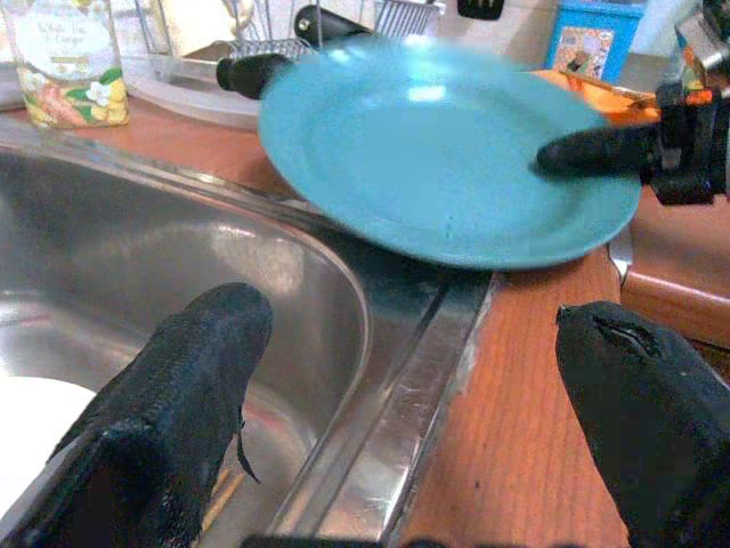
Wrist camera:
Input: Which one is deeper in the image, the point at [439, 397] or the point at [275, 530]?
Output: The point at [439, 397], by depth.
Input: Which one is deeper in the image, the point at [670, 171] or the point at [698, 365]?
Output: The point at [670, 171], by depth.
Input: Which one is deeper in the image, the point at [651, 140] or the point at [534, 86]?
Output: The point at [534, 86], by depth.
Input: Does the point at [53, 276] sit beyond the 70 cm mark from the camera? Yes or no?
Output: No.
